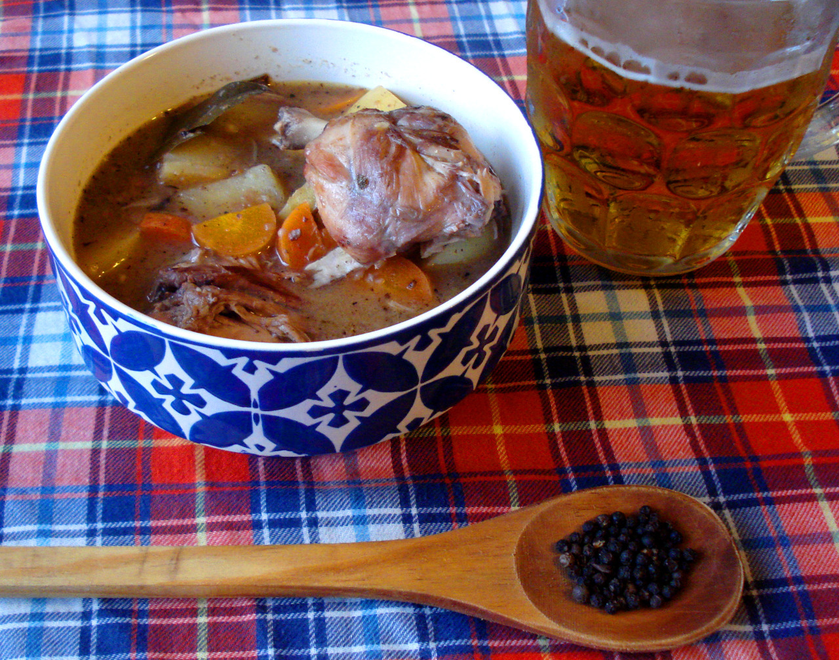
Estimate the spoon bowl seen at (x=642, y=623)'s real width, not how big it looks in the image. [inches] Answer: About 1.9 inches
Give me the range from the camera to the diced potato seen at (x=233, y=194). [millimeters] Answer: About 380 millimeters
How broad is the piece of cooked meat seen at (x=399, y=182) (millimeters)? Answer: About 60 millimeters
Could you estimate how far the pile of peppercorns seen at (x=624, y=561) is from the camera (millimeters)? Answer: About 326 millimeters
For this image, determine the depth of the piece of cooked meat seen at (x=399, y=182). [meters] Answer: About 0.341 meters
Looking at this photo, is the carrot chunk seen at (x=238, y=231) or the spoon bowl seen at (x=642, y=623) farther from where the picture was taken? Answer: The carrot chunk
